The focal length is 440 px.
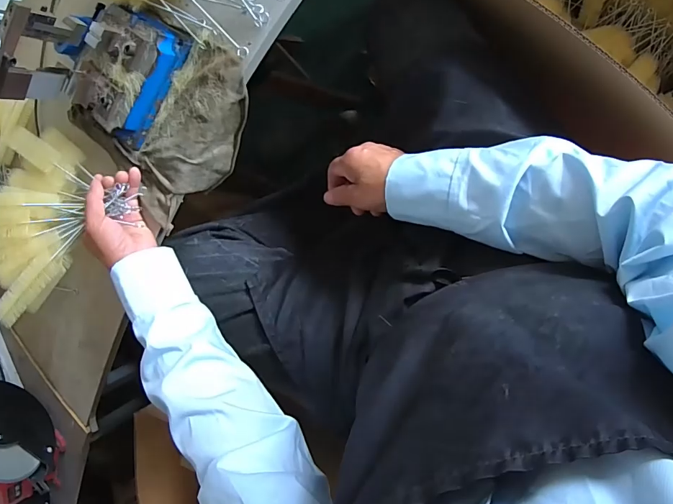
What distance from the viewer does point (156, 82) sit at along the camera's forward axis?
17.96 inches

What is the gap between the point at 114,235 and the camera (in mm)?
448

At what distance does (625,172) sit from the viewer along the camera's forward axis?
312 millimetres

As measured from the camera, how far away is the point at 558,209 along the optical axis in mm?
347

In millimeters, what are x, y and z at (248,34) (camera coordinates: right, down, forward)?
(-97, -234, 429)

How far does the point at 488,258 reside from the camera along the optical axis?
1.349 ft

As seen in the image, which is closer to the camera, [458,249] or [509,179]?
[509,179]

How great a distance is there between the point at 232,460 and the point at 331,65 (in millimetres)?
1112

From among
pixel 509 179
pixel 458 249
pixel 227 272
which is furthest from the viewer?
pixel 227 272

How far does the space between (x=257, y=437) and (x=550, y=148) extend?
15.37 inches

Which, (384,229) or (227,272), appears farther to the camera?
(227,272)

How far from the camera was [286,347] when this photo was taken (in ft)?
1.73

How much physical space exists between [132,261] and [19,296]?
0.18 meters

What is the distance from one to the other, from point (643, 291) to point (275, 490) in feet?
1.02

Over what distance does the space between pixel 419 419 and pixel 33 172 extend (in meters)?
0.58

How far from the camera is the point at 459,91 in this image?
43.6cm

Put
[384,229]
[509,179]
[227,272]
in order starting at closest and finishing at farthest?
[509,179], [384,229], [227,272]

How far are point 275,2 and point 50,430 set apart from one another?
0.79 m

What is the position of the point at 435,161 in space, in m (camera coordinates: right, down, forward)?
(0.095, -0.088, 0.412)

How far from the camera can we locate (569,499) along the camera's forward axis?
0.14 meters

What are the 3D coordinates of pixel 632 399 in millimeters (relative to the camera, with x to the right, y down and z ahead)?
(133, 66, 159)

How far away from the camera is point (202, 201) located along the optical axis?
0.92 metres

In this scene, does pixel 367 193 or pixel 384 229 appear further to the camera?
pixel 384 229
